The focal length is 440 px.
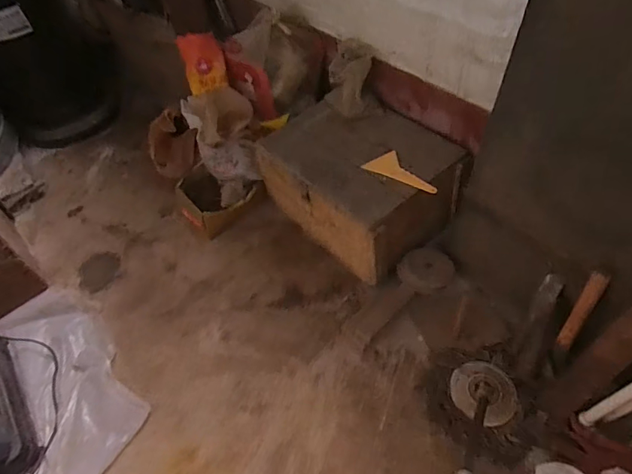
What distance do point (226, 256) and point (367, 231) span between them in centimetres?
56.1

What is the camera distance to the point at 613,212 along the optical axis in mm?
874

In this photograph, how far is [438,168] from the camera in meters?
1.17

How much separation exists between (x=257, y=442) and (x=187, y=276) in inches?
23.23

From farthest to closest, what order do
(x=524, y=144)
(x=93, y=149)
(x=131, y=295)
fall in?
(x=93, y=149)
(x=131, y=295)
(x=524, y=144)

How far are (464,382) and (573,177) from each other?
0.54 meters

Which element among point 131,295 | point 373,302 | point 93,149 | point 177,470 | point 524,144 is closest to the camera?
point 524,144

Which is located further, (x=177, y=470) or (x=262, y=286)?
(x=262, y=286)

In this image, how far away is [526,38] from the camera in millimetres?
842

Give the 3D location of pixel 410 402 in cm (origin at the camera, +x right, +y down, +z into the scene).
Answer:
(23.9, 41.7, 109.9)

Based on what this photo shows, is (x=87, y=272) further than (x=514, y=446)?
Yes

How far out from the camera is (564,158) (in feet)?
3.01

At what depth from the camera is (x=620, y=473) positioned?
85.7cm

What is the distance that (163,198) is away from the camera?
1.61m

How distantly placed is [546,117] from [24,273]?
5.032 ft

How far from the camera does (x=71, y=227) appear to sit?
159.0 cm

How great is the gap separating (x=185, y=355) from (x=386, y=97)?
0.97 metres

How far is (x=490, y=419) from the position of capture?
3.374 feet

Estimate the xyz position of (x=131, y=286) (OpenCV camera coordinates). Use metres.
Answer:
(-0.606, 0.162, 1.430)

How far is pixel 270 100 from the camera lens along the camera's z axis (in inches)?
57.83

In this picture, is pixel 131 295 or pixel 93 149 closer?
pixel 131 295

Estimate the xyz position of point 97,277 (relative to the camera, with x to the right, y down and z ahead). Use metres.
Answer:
(-0.727, 0.137, 1.452)

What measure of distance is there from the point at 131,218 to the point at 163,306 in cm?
42.2
